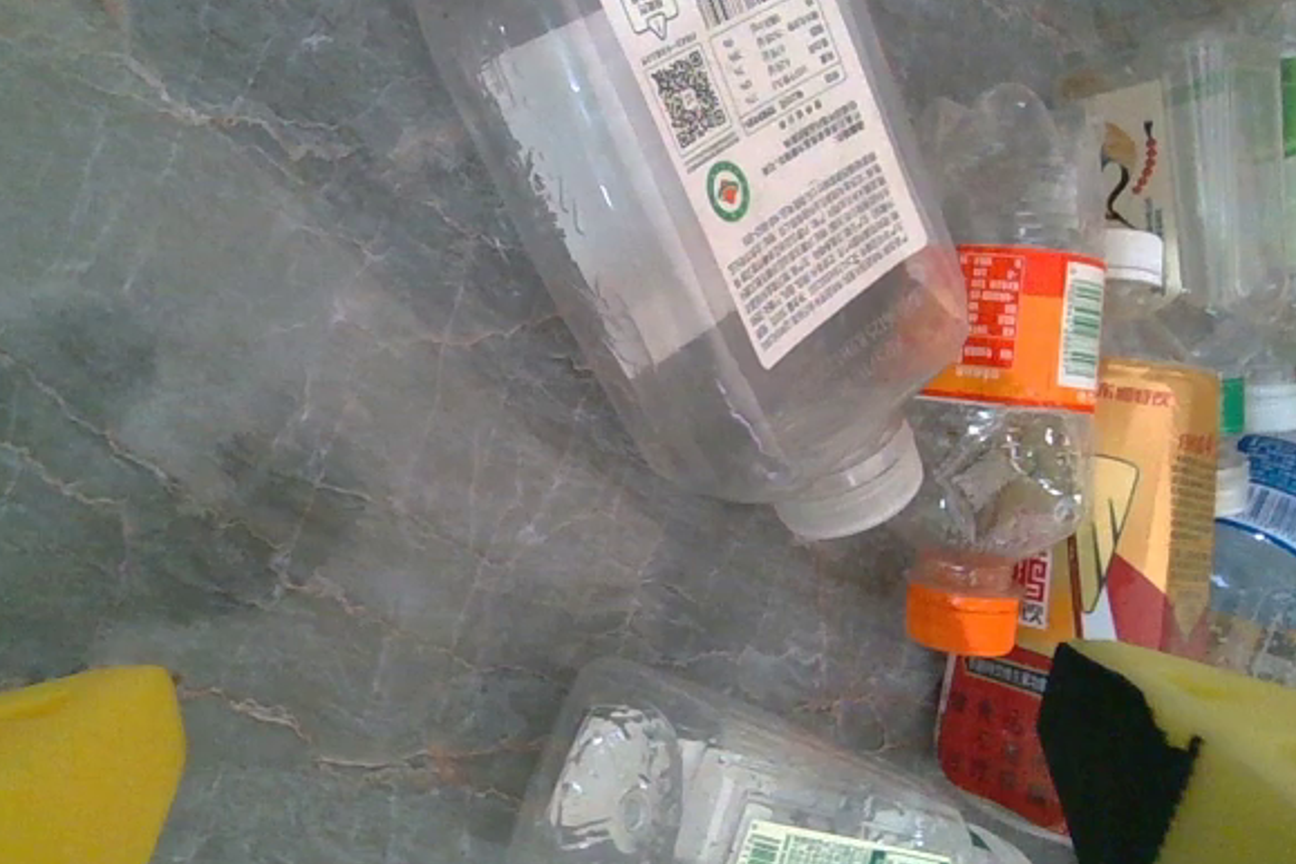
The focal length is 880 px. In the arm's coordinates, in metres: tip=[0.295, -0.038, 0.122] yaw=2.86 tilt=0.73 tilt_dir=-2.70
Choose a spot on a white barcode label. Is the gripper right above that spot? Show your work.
White barcode label: at (804, 160)
Going straight down, the gripper lands at: (320, 530)
Offset right in the image ≈ 0.092 m
Offset up in the image ≈ 0.079 m
Image right, in the arm's axes = (cos(yaw), sin(yaw)) = (cos(2.86), sin(2.86)) = (-0.961, 0.278)
Image up, in the arm's axes = (-sin(yaw), cos(yaw)) = (-0.278, -0.961)
Move = offset right × image right + offset up × image up = 0.092 × (-0.961, 0.278) + 0.079 × (-0.278, -0.961) = (-0.110, -0.050) m
New position = tip + move = (0.295, -0.038) + (-0.110, -0.050) = (0.185, -0.088) m
Length of the move = √((-0.110)² + (-0.050)²) = 0.121 m
Lined up (within 0.02 m)? 0.121 ≥ 0.02, so no
